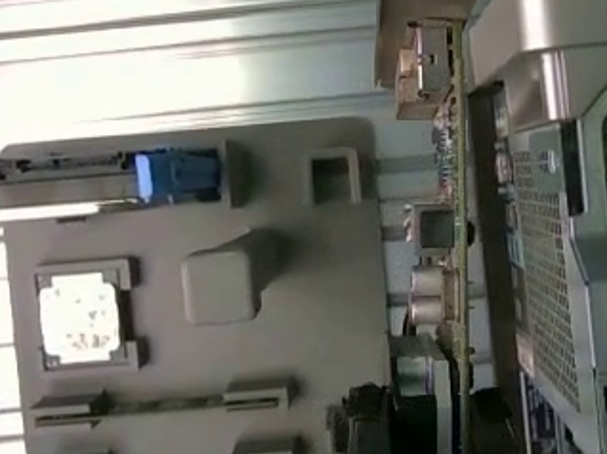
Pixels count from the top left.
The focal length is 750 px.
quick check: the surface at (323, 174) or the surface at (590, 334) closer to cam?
the surface at (590, 334)

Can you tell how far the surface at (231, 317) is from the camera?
approximately 31.0 cm

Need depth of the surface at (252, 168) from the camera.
approximately 44.6 cm

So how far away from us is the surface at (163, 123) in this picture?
approximately 45.6 cm

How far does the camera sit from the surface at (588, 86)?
approximately 27.1 cm

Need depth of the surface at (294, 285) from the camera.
approximately 45.0 cm

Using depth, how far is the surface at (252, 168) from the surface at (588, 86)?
approximately 22.3 cm

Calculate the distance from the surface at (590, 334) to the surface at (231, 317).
approximately 14.1 cm

